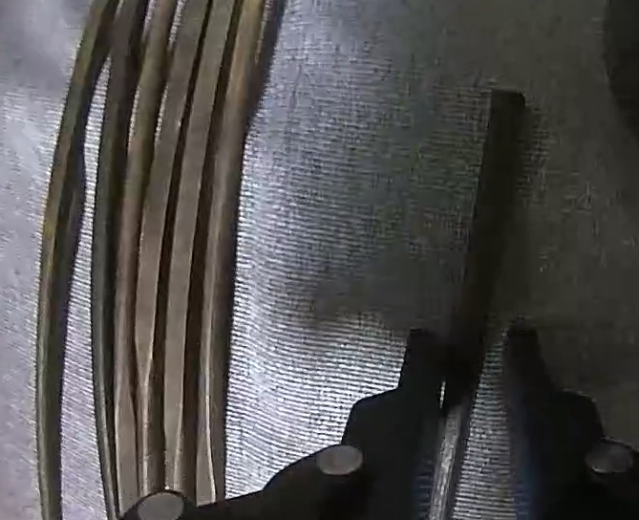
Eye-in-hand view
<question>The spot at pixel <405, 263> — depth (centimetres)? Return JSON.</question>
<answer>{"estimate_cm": 13.6}</answer>
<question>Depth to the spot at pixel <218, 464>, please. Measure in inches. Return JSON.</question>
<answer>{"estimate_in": 6.0}</answer>
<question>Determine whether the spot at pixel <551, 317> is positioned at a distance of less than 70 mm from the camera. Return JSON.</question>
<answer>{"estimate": false}</answer>
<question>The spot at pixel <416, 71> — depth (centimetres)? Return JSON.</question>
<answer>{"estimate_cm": 13.4}</answer>
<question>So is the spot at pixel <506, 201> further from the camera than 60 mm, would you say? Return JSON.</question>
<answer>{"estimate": true}</answer>
